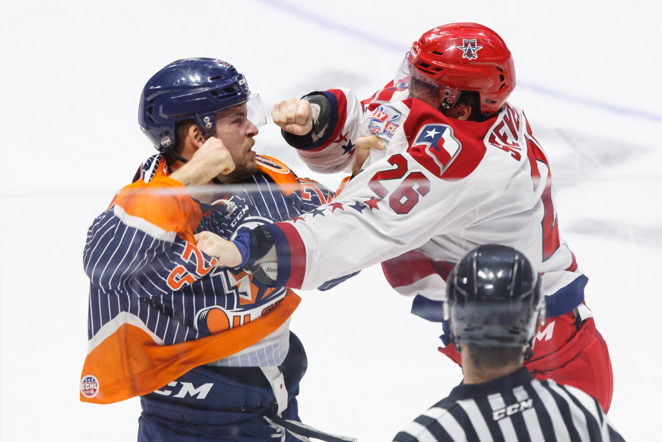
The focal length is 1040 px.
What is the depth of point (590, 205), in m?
2.460
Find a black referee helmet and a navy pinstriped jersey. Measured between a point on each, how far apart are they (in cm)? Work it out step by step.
Black referee helmet: at (494, 299), depth ≈ 216.7 cm
Navy pinstriped jersey: at (187, 270), depth ≈ 243.9 cm
Offset in the image plane ≈ 67.8 cm
Depth offset = 243.9 − 216.7 = 27.2 cm
Total distance = √(offset in the image plane² + depth offset²) = √(67.8² + 27.2²) = 73.1 cm
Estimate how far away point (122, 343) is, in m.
2.578
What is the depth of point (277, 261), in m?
2.479
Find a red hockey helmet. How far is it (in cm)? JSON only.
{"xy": [465, 63], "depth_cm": 270.0}
